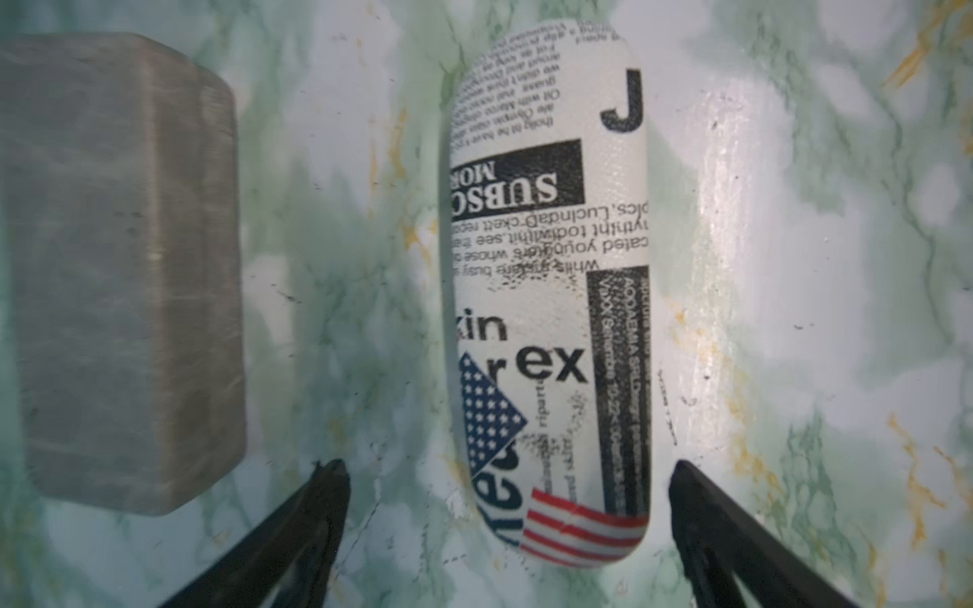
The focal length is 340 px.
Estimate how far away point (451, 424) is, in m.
0.140
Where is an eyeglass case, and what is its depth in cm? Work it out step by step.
Location: (550, 295)
Edges: (531, 28), (571, 567)
Size in pixels = √((571 − 531)² + (567 − 28)²) = 540 px
Actual size ≈ 15.2 cm
Depth = focal length × actual size / size in pixels = 340 × 15.2 / 540 = 9.6 cm
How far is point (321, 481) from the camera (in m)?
0.088
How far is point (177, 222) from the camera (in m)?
0.124
